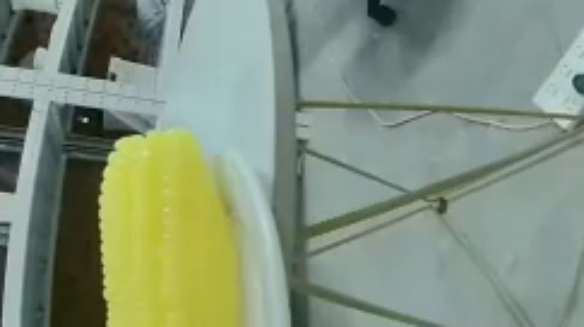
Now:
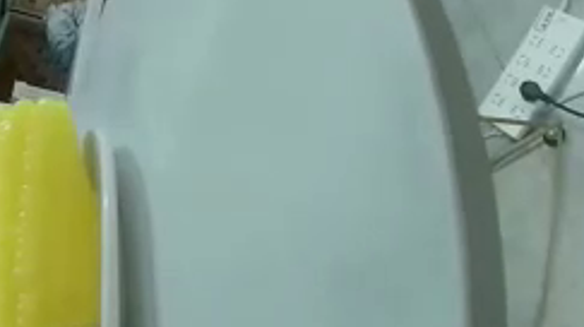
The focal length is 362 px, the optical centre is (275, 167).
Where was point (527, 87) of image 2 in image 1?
[579, 80]
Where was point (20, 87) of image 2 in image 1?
[115, 63]
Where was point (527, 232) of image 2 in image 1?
[569, 221]
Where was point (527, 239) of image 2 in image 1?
[568, 228]
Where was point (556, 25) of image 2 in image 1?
out of view
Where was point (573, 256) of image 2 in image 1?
out of view
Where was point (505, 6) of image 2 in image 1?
out of view
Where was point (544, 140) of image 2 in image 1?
out of view
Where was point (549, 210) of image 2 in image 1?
out of view
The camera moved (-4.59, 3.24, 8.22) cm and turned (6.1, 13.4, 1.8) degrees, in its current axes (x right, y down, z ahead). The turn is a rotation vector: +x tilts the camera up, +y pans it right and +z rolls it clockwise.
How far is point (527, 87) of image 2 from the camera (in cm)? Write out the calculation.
In image 1: (579, 80)
Lens distortion: too large to triangulate
Depth ≈ 51.4 cm
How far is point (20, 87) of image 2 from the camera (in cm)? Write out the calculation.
In image 1: (115, 63)
Lens distortion: too large to triangulate
Depth ≈ 121.2 cm
